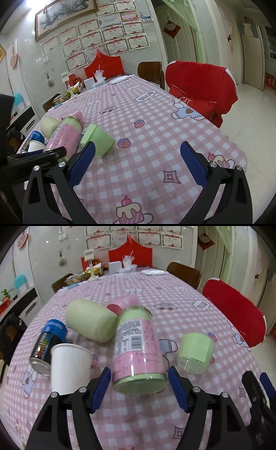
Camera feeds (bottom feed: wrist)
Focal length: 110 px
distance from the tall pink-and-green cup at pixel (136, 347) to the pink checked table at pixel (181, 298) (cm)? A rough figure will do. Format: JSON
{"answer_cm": 32}
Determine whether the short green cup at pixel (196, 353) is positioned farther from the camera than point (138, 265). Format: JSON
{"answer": false}
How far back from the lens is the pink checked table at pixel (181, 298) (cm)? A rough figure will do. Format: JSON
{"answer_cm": 35}
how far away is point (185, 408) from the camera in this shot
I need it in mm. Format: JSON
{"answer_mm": 63}
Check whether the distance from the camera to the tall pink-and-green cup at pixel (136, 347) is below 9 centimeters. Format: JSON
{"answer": false}
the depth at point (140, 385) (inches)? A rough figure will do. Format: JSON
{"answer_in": 4}
